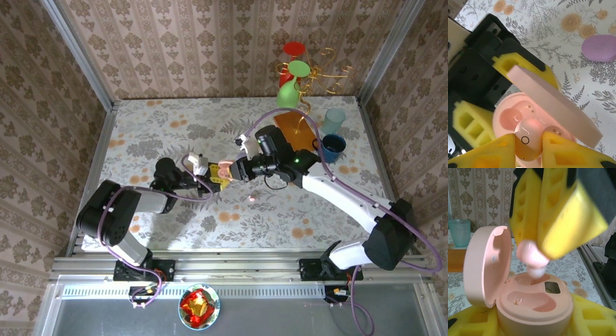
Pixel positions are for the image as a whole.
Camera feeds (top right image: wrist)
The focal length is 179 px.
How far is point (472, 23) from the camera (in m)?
0.509
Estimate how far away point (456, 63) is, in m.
0.143
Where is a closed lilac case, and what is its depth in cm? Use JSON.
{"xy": [600, 48], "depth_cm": 27.8}
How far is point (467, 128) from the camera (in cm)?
12.5
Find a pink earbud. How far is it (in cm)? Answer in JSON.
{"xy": [525, 140], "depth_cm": 8.6}
